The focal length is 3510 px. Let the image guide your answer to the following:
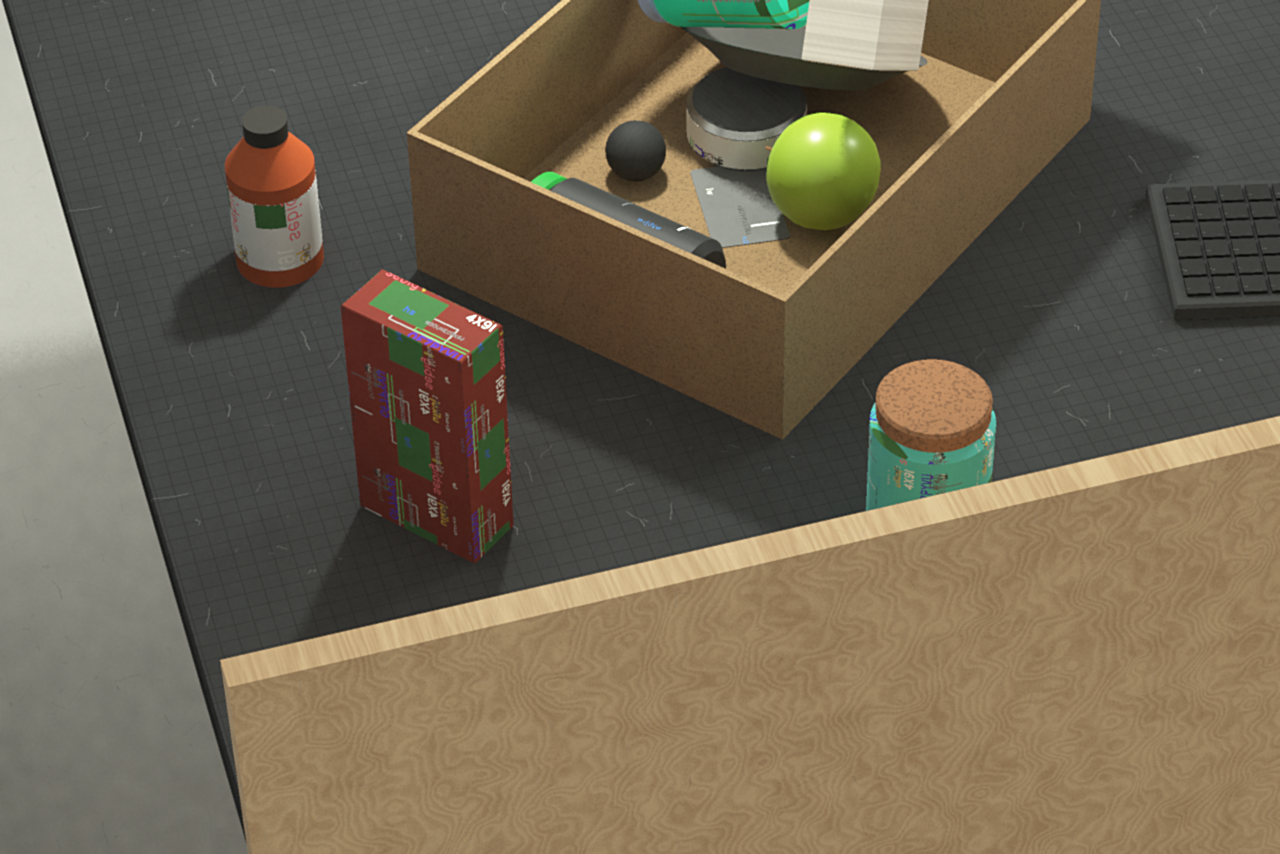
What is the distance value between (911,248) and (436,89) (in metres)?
0.41

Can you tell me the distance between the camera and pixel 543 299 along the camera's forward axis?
7.701ft

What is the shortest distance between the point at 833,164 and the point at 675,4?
169 mm

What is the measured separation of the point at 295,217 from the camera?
236.4 cm

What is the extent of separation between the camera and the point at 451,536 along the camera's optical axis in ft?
7.23

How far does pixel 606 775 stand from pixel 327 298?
1.814 ft

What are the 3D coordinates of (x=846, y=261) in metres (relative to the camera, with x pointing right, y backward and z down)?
(0.133, -2.257, -0.106)

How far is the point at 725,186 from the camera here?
246.5cm

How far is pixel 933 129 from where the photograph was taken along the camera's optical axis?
8.229 feet

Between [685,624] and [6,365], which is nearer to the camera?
[685,624]

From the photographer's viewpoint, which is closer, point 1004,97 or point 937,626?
point 937,626

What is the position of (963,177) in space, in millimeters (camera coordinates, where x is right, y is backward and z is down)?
(218, -2364, -168)

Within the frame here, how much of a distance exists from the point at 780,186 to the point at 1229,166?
1.091ft

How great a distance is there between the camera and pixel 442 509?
2.19m

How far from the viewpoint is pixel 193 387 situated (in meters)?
2.33

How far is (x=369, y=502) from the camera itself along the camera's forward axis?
2.24m

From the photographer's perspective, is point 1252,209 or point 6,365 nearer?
point 1252,209
